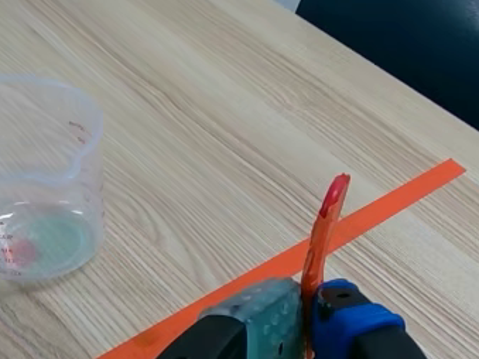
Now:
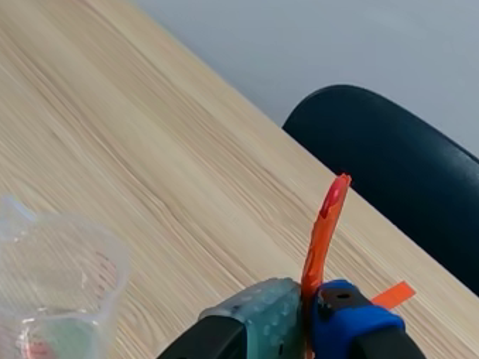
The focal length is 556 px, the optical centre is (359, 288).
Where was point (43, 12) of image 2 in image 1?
out of view
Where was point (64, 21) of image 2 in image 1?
out of view
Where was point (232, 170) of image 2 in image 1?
[240, 56]
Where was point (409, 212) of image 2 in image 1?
[450, 89]
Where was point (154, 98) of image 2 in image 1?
out of view
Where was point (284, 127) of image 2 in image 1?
[298, 12]
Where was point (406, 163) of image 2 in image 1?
[441, 30]
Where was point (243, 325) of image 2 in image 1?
on the gripper
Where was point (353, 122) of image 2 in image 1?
out of view
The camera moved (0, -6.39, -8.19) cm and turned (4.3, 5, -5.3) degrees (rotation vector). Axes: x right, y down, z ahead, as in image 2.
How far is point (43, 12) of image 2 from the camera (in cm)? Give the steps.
Same point in image 1: out of view, so can't triangulate
Estimated depth: about 71.3 cm
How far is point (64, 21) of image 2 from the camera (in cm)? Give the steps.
Same point in image 1: out of view, so can't triangulate
Estimated depth: about 71.5 cm
